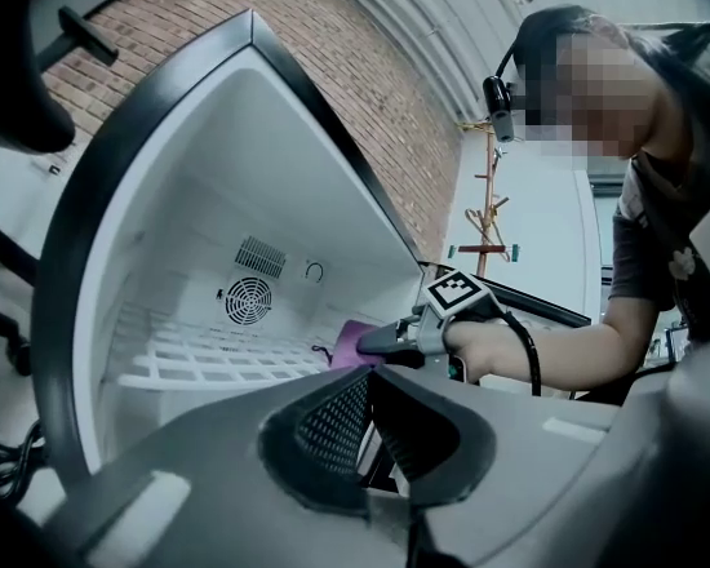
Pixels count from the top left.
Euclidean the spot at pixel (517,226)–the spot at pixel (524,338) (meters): 1.422
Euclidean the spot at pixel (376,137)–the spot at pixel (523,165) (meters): 1.282
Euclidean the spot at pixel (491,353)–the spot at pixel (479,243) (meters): 1.428
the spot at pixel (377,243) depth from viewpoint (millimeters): 264
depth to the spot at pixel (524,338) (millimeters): 156
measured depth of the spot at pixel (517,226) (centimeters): 108.6
